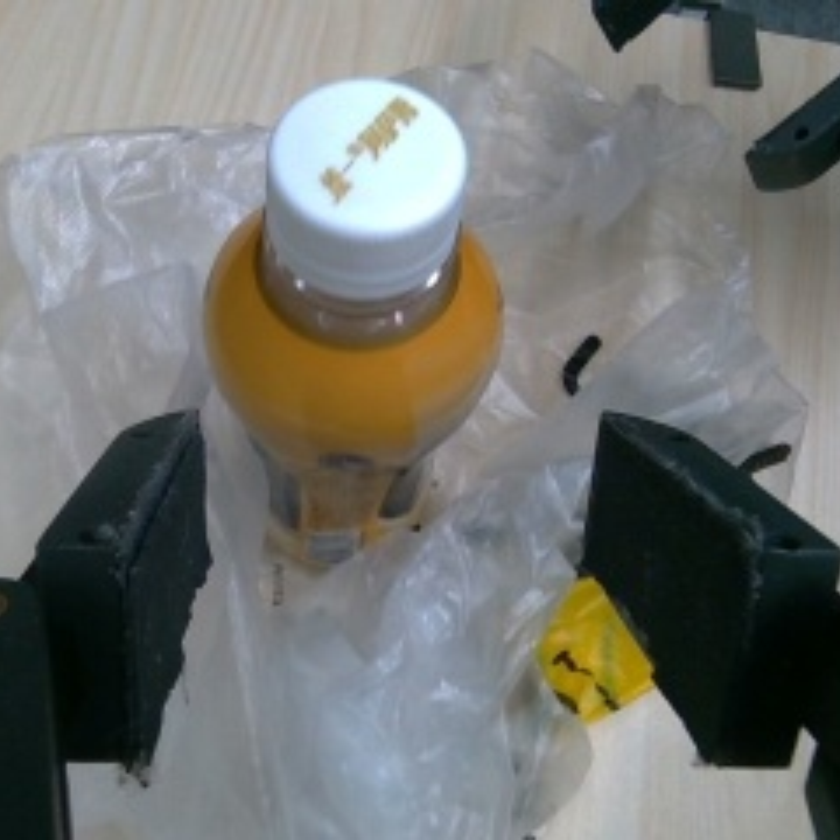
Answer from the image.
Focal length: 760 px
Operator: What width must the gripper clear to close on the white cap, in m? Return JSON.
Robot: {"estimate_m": 0.028}
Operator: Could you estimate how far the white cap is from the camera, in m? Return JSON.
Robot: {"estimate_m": 0.109}
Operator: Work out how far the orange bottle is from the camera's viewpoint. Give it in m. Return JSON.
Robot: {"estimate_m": 0.119}
